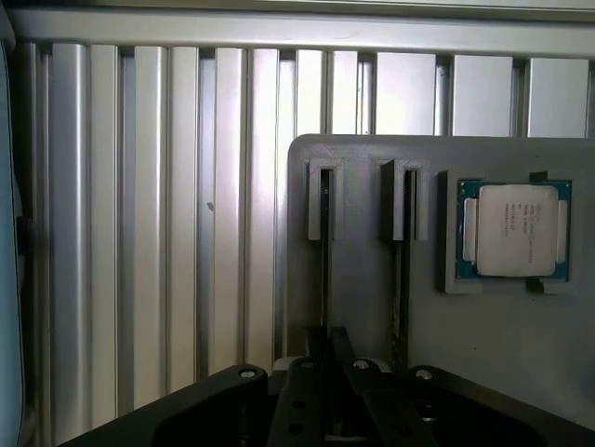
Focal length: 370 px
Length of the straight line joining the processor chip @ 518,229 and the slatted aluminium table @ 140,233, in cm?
A string stretched from the processor chip @ 518,229 to the slatted aluminium table @ 140,233 would measure 18.1 centimetres.
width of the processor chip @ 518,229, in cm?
The span of the processor chip @ 518,229 from edge to edge is 3.9 centimetres.
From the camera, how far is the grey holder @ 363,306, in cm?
In camera coordinates, the grey holder @ 363,306 has a depth of 17.8 centimetres.
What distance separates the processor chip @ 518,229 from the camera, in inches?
From the viewpoint of this photo, the processor chip @ 518,229 is 6.5 inches away.
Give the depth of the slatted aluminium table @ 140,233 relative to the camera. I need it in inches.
The depth of the slatted aluminium table @ 140,233 is 7.3 inches.
